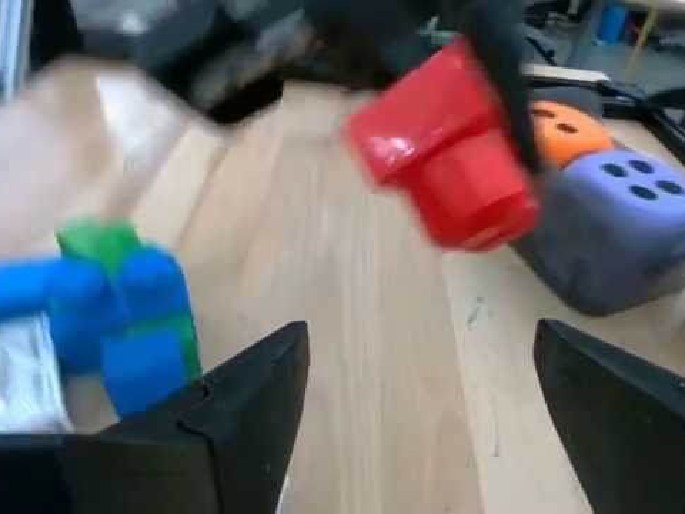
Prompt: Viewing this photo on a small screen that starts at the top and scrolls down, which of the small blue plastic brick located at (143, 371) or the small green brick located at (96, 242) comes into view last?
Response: the small blue plastic brick

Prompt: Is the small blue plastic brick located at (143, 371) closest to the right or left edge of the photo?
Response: left

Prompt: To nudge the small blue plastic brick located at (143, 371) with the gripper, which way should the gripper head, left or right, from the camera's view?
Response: left

